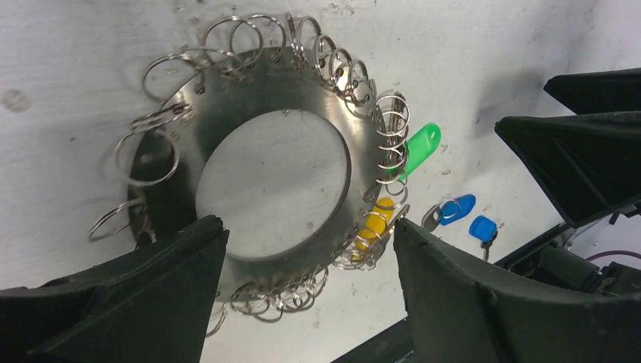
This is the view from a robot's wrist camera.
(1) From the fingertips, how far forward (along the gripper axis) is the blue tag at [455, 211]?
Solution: 0.077 m.
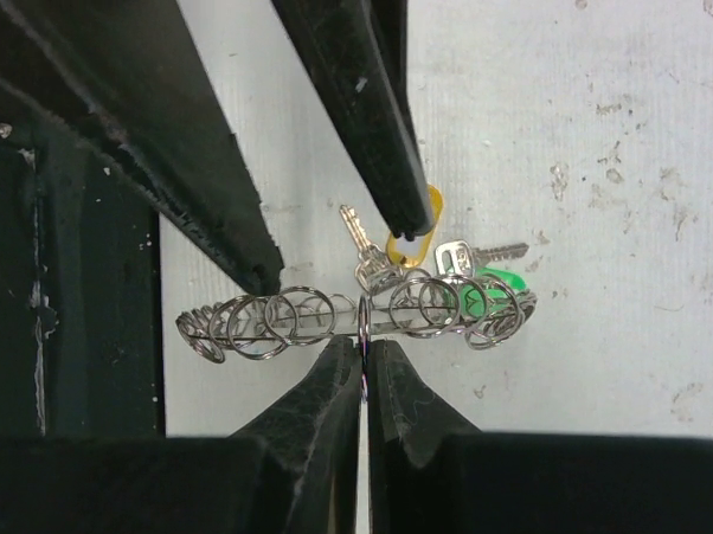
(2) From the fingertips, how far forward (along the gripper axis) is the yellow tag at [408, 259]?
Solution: 0.115 m.
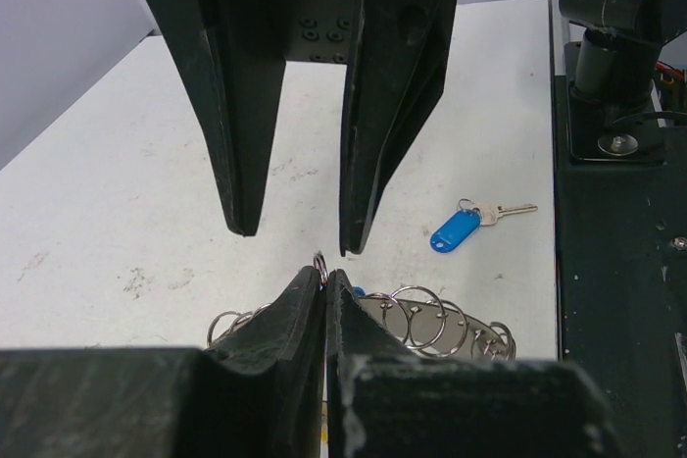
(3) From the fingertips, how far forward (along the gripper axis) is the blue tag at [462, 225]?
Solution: 0.139 m.
